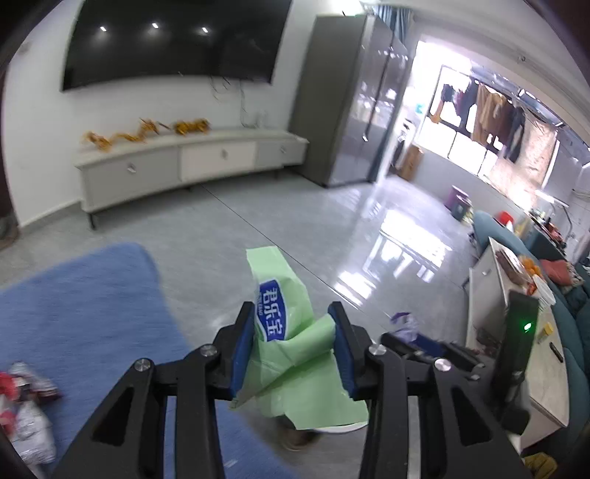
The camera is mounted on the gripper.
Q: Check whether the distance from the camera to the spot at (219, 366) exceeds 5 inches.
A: no
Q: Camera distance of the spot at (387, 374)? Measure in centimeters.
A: 6.4 centimeters
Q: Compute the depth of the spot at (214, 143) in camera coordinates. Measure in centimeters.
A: 127.7 centimeters
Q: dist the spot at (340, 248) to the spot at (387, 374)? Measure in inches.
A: 50.1 inches
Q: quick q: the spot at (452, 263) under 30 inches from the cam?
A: no
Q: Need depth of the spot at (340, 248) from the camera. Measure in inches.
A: 51.6 inches
